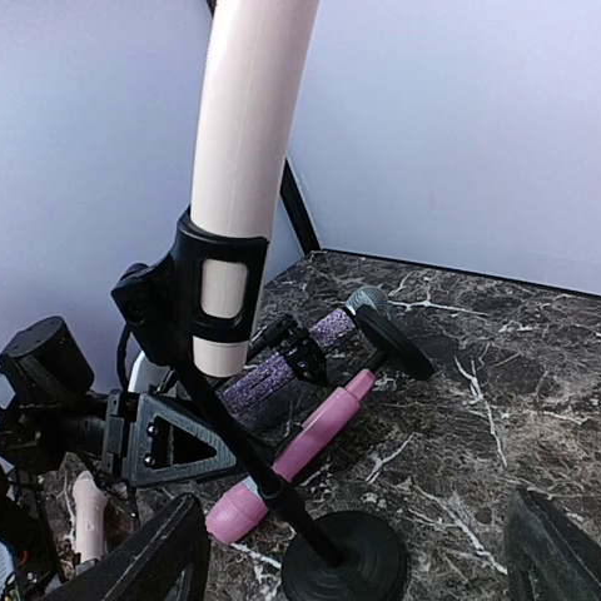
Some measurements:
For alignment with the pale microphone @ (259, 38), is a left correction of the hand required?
yes

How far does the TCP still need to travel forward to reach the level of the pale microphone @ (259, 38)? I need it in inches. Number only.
3.0

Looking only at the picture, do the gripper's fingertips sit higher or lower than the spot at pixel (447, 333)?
lower

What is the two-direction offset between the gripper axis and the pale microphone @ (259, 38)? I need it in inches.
left: 1.2; up: 4.4

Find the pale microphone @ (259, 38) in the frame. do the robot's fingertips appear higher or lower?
lower

